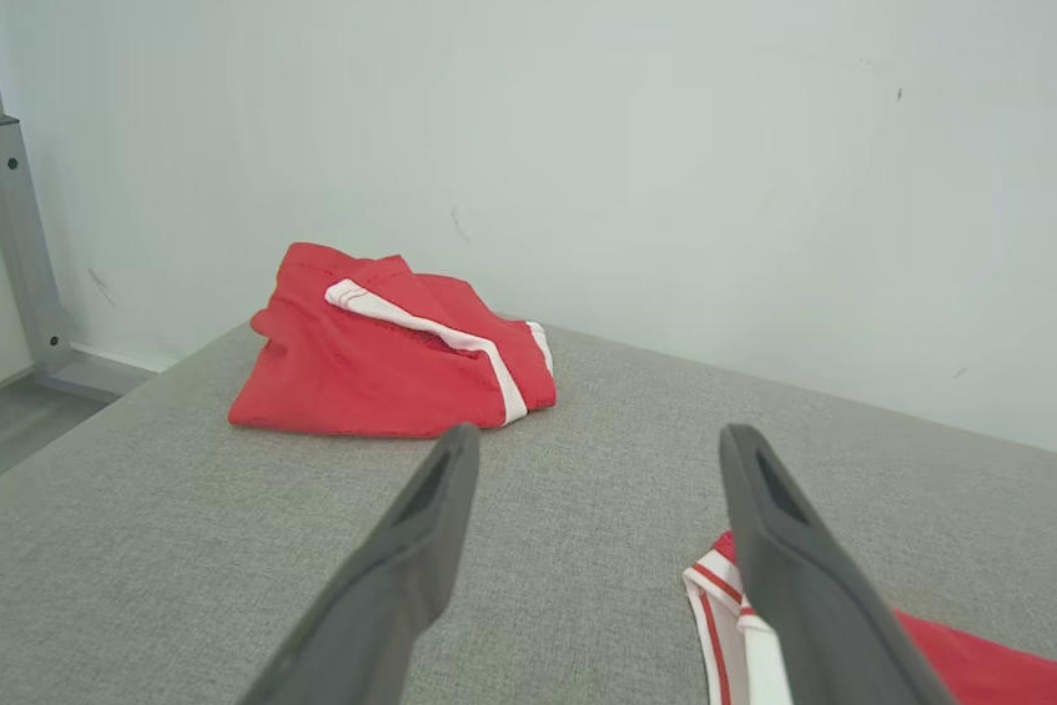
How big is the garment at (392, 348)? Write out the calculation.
Physical size ≈ 17.0 cm
Edges: (259, 332), (552, 368)
Size in the image = √((552 − 259)² + (368 − 332)²) = 295 px
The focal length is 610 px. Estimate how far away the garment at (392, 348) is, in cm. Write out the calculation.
Distance = focal length × physical size ÷ size in the image = 610 × 17.0 ÷ 295 = 35.2 cm
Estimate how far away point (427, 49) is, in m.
0.579
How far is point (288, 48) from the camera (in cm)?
59.2
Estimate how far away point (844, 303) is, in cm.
63.5
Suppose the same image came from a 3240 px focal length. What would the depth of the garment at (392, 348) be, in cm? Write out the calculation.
Distance = focal length × physical size ÷ size in the image = 3240 × 17.0 ÷ 295 = 186.7 cm
